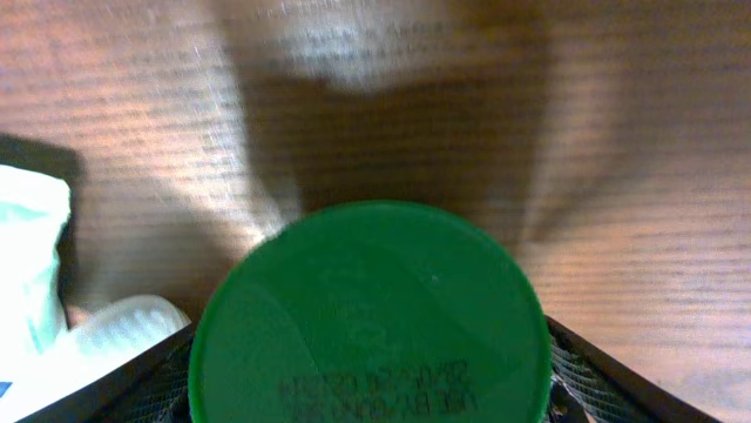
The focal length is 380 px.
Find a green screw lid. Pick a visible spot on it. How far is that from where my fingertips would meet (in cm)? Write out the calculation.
Where the fingertips would meet: pixel (371, 350), depth ≈ 9.5 cm
Green screw lid: pixel (373, 319), depth ≈ 7.0 cm
Forward = object depth - fingertip depth = 7.0 - 9.5 = -2.5 cm
Right of the fingertips ≈ 0.1 cm
Down from the fingertips ≈ -1.5 cm
Distance = √(forward² + right² + down²) = √((-2.5)² + 0.1² + (-1.5)²) = 2.9 cm
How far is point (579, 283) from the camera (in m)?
0.116
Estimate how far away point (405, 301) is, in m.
0.071
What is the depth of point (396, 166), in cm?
9.0
